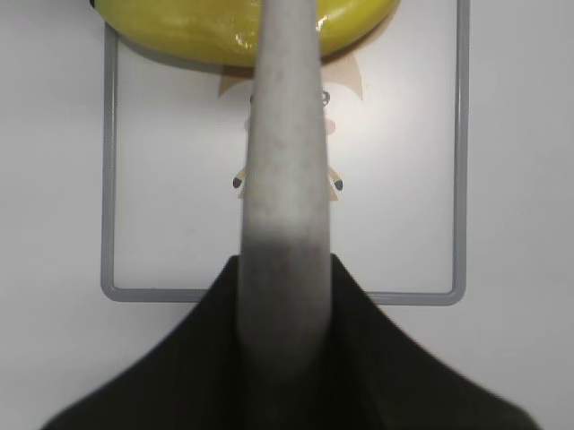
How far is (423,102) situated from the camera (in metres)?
0.27

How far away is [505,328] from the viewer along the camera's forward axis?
0.28 m

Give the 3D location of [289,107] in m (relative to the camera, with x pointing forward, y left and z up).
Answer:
(0.083, 0.000, 0.017)

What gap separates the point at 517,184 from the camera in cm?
27.4

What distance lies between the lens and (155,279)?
0.27m

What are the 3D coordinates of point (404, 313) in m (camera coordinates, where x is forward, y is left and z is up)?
(0.277, -0.072, -0.072)

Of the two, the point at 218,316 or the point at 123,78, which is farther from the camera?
the point at 123,78

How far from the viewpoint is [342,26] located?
24.3 cm

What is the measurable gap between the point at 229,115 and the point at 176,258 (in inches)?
3.72

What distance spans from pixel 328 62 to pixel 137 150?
129mm

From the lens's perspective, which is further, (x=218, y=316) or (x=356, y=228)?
(x=356, y=228)

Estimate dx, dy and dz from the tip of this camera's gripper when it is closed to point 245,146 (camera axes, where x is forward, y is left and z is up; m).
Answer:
(0.149, 0.026, 0.057)

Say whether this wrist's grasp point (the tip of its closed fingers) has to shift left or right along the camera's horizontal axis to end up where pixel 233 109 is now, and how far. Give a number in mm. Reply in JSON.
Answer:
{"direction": "left", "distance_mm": 33}

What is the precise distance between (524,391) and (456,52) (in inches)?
8.41

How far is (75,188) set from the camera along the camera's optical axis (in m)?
0.28

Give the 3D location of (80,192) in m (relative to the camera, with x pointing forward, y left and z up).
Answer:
(0.276, 0.130, 0.004)

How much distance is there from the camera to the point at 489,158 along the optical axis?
0.27 m

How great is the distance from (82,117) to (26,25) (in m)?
0.07

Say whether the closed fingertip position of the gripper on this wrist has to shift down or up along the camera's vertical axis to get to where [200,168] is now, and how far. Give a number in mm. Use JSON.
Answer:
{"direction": "up", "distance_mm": 44}

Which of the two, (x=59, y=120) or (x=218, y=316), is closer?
(x=218, y=316)

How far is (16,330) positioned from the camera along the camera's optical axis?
10.97 inches

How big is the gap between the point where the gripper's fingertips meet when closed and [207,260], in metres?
0.16

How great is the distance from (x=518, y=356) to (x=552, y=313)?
3.4cm

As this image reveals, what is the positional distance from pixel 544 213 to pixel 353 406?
0.847ft

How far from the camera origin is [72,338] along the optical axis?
279 mm
